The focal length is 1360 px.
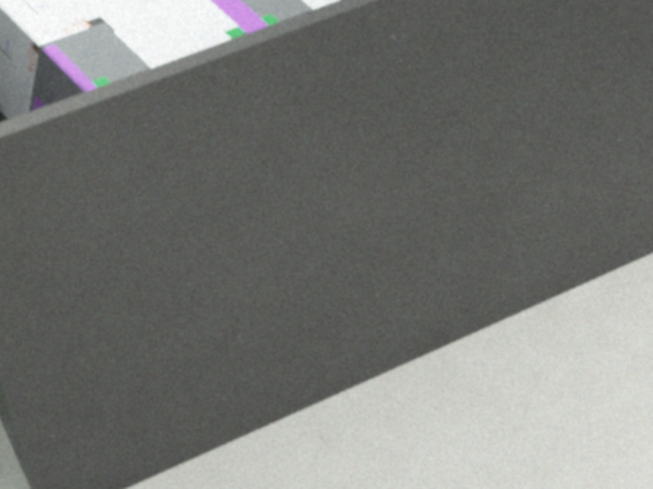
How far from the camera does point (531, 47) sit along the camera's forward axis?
482 mm

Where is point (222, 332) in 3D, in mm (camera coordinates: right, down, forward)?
(-39, 33, 515)

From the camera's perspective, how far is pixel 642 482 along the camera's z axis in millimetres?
569

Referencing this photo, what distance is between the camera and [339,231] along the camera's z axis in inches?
19.90

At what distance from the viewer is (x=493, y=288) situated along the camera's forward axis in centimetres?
59.3

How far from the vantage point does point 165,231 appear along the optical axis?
45.5 centimetres

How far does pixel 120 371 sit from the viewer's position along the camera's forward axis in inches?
19.70

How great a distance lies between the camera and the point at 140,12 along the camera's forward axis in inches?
20.96

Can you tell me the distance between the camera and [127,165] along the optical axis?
0.42 metres

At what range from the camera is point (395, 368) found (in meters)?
0.60

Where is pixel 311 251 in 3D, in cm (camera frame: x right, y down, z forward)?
(-0.5, 0.3, 50.6)
